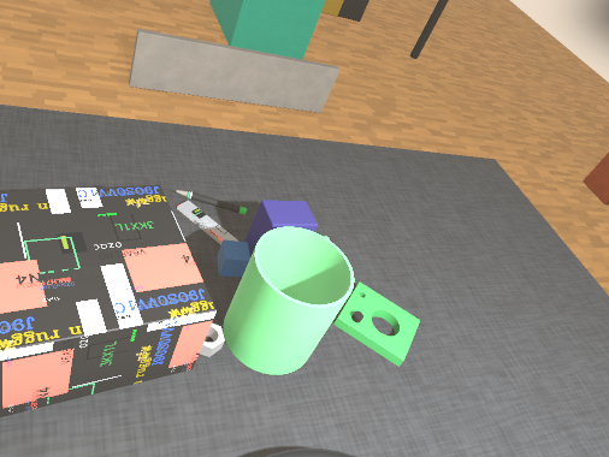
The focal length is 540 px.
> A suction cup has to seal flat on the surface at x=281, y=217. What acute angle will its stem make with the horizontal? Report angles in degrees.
90°
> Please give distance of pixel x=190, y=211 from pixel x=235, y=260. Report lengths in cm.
9.5 cm
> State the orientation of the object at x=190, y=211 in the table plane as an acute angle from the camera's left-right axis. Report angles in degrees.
35°
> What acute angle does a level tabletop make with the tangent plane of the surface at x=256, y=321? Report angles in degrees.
90°
